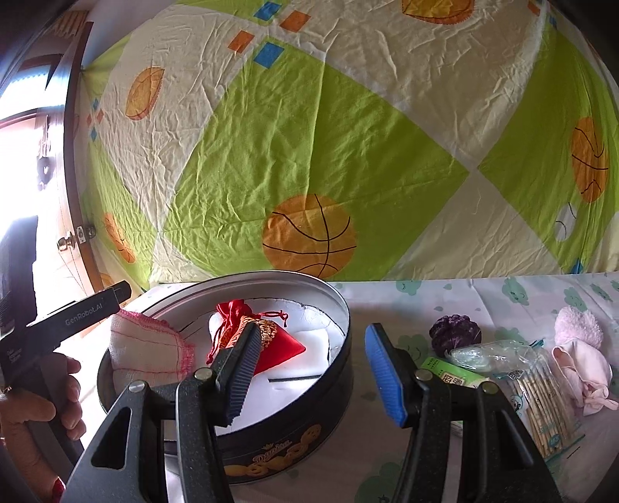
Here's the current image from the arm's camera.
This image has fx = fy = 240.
Looking through the camera, point (x=175, y=144) is about 331 millimetres away.
In terms of distance to the camera, between point (x=320, y=385) and point (x=182, y=140) the larger belongs to point (x=182, y=140).
The extra depth of point (x=326, y=73) over point (x=457, y=390) is 168 millimetres.
Measured from the camera, the farther of point (x=351, y=419) and point (x=424, y=199) is point (x=424, y=199).
Going straight from point (x=326, y=73) to point (x=320, y=385) covers 342 millimetres.
